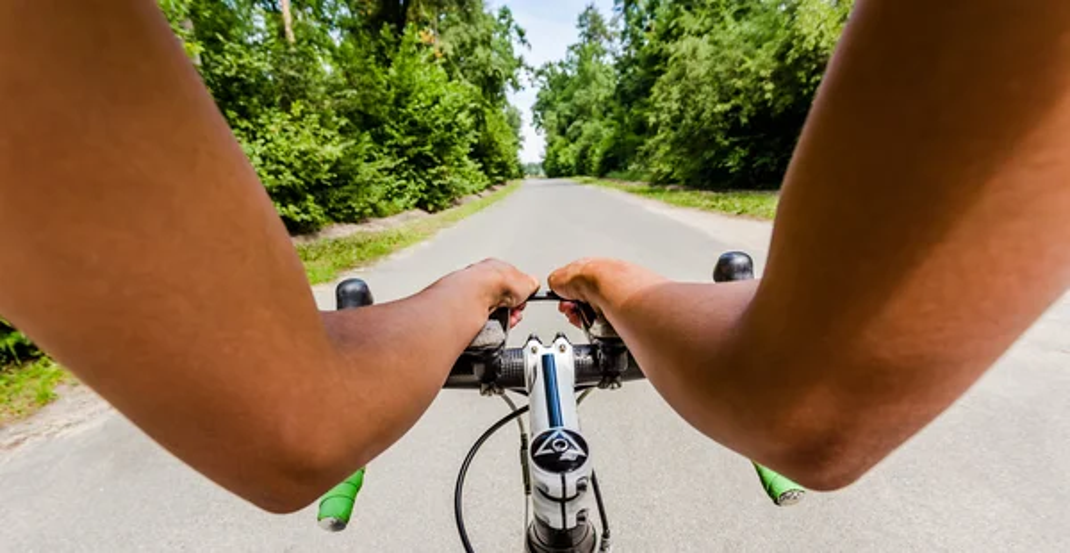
**Estimate depth: the green handlebar grip at column 339, row 503.
a: 1.698 metres
b: 3.623 metres
c: 0.373 metres
d: 0.796 metres**
c

